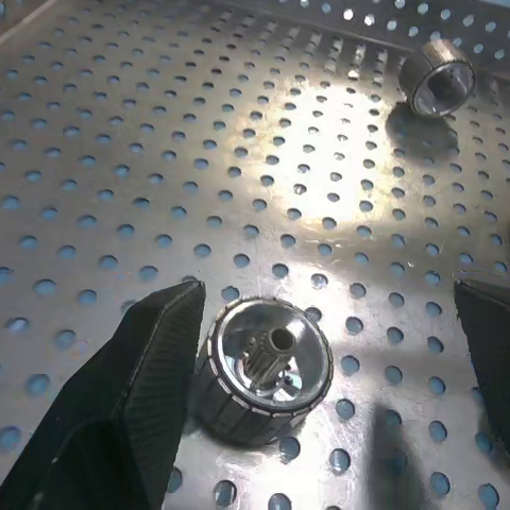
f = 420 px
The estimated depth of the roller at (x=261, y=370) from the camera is 4.2 in.
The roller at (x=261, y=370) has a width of 1.6 in.
